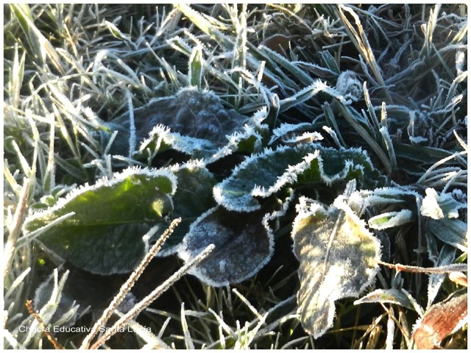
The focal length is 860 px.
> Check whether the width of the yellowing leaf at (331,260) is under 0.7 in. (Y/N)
N
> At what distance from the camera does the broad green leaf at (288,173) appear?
15.7 in
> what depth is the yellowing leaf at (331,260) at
15.1 in
